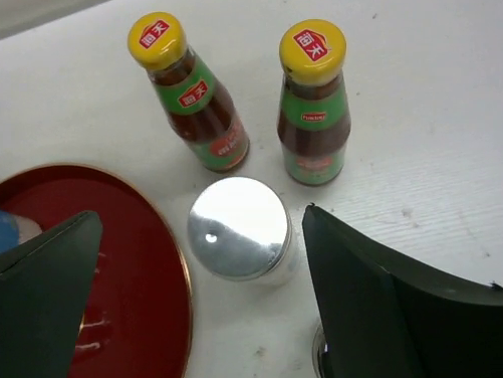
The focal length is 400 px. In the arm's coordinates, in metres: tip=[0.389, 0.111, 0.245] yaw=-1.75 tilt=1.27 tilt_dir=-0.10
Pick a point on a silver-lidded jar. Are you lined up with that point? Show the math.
Silver-lidded jar: pixel (242, 236)
Going straight down, the gripper lands at: (241, 250)
Error right in the picture: about 0.001 m
Error up in the picture: about 0.007 m
Picture right, in the arm's axes = (cos(yaw), sin(yaw)) = (cos(-1.75), sin(-1.75)) = (-0.178, -0.984)
Picture up, in the arm's axes = (-sin(yaw), cos(yaw)) = (0.984, -0.178)
Move = error right * picture right + error up * picture up = 0.001 * (-0.178, -0.984) + 0.007 * (0.984, -0.178) = (0.007, -0.002) m
New position = tip + move = (0.389, 0.111) + (0.007, -0.002) = (0.396, 0.109) m
Distance to move = sqrt(0.007^2 + (-0.002)^2) = 0.007 m
Lined up (within 0.02 m)? 0.007 < 0.02, so yes
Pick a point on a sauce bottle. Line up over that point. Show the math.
Sauce bottle: pixel (197, 103)
Going straight down, the gripper lands at: (241, 250)
Error right in the picture: about -0.029 m
Error up in the picture: about 0.103 m
Picture right, in the arm's axes = (cos(yaw), sin(yaw)) = (cos(-1.75), sin(-1.75)) = (-0.178, -0.984)
Picture up, in the arm's axes = (-sin(yaw), cos(yaw)) = (0.984, -0.178)
Move = error right * picture right + error up * picture up = -0.029 * (-0.178, -0.984) + 0.103 * (0.984, -0.178) = (0.107, 0.010) m
New position = tip + move = (0.389, 0.111) + (0.107, 0.010) = (0.496, 0.121) m
Distance to move = sqrt(0.107^2 + 0.010^2) = 0.107 m
Already lined up (within 0.02 m)? 0.107 >= 0.02, so no
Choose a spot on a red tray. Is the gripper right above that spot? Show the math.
Red tray: pixel (133, 345)
Going straight down, the gripper lands at: (241, 250)
Error right in the picture: about -0.134 m
Error up in the picture: about -0.054 m
Picture right, in the arm's axes = (cos(yaw), sin(yaw)) = (cos(-1.75), sin(-1.75)) = (-0.178, -0.984)
Picture up, in the arm's axes = (-sin(yaw), cos(yaw)) = (0.984, -0.178)
Move = error right * picture right + error up * picture up = -0.134 * (-0.178, -0.984) + (-0.054) * (0.984, -0.178) = (-0.029, 0.141) m
New position = tip + move = (0.389, 0.111) + (-0.029, 0.141) = (0.360, 0.252) m
Distance to move = sqrt((-0.029)^2 + 0.141^2) = 0.144 m
Lined up (within 0.02 m)? 0.144 >= 0.02, so no
